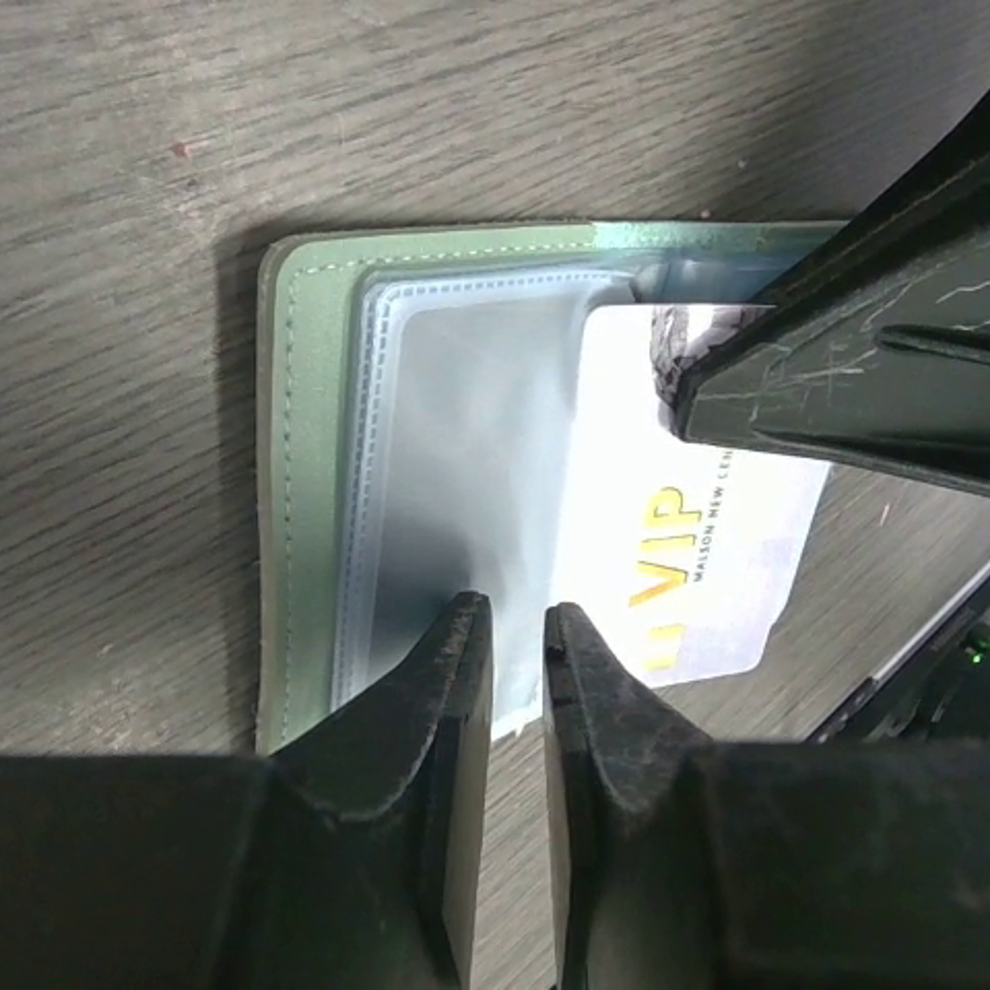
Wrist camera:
How far away along the pointing direction is the white credit card from the gripper fingertips?

2.9 centimeters

In this wrist-cam shot, is the white credit card on the left or the right side of the fingers?

Right

